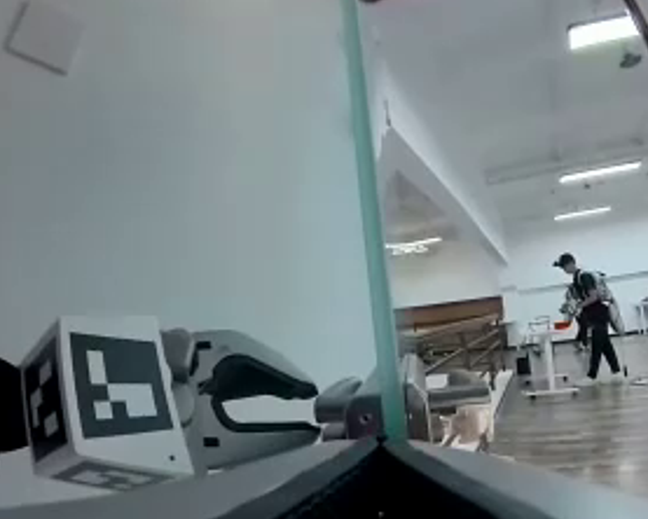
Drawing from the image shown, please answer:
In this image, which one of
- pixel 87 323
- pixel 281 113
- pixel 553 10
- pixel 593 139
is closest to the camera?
pixel 87 323

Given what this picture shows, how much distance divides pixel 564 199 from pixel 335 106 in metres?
4.764

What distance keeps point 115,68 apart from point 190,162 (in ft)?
0.583

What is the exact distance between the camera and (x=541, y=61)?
110.67 inches

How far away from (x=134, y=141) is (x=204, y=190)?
13.5 cm

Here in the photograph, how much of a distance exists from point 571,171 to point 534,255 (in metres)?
1.315

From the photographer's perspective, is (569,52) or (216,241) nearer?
(216,241)

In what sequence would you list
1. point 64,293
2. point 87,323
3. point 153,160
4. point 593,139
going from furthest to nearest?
1. point 593,139
2. point 153,160
3. point 64,293
4. point 87,323

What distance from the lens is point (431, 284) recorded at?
4.327m

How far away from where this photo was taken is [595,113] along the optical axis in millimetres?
3445

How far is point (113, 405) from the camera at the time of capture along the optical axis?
0.482ft

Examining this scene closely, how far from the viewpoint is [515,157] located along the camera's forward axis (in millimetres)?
4275

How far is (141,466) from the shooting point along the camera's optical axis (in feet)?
0.465

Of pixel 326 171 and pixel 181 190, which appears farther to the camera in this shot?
pixel 326 171

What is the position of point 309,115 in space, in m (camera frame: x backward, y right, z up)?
(-0.882, -0.043, 0.371)

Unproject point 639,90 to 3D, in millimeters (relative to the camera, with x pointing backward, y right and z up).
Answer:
(-2858, 3558, 2027)

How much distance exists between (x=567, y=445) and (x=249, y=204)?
334.3 centimetres

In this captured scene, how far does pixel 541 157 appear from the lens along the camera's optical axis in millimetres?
4225

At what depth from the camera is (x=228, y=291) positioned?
581 millimetres

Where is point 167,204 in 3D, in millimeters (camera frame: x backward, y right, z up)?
(-506, -230, 80)

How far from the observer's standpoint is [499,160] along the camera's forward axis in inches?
169.70

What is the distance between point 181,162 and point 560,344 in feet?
19.024

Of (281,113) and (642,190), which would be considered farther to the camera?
(642,190)
